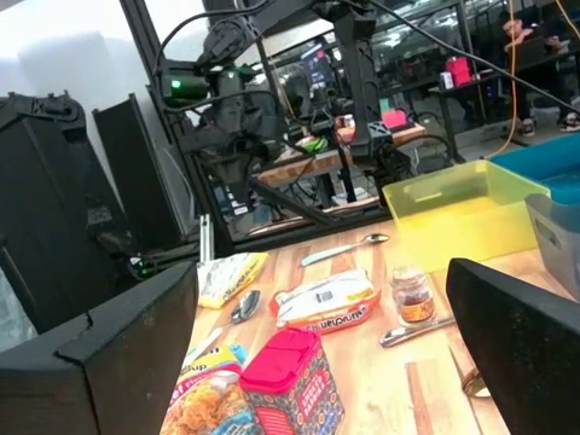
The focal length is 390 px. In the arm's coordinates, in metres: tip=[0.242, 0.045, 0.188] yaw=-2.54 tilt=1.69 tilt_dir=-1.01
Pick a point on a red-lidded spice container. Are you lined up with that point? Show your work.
Red-lidded spice container: pixel (288, 382)
Spot straight below the gripper: below the image
Gap right in the image ≈ -0.062 m
Gap up in the image ≈ 0.141 m
Image right, in the arm's axes = (cos(yaw), sin(yaw)) = (cos(-2.54), sin(-2.54)) = (-0.824, -0.566)
Image up, in the arm's axes = (-sin(yaw), cos(yaw)) = (0.566, -0.824)
Move = gap right × image right + gap up × image up = -0.062 × (-0.824, -0.566) + 0.141 × (0.566, -0.824) = (0.131, -0.081) m
Goal = tip + move = (0.242, 0.045) + (0.131, -0.081) = (0.373, -0.036) m
Length of the move = √(0.131² + (-0.081)²) = 0.154 m
Lined up (within 0.02 m)? 0.154 ≥ 0.02, so no
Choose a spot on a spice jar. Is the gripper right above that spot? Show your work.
Spice jar: pixel (411, 290)
Spot straight below the gripper: below the image
Gap right in the image ≈ 0.059 m
Gap up in the image ≈ 0.277 m
Image right, in the arm's axes = (cos(yaw), sin(yaw)) = (cos(-2.54), sin(-2.54)) = (-0.824, -0.566)
Image up, in the arm's axes = (-sin(yaw), cos(yaw)) = (0.566, -0.824)
Move = gap right × image right + gap up × image up = 0.059 × (-0.824, -0.566) + 0.277 × (0.566, -0.824) = (0.108, -0.262) m
Goal = tip + move = (0.242, 0.045) + (0.108, -0.262) = (0.350, -0.217) m
Length of the move = √(0.108² + (-0.262)²) = 0.283 m
Lined up (within 0.02 m)? 0.283 ≥ 0.02, so no
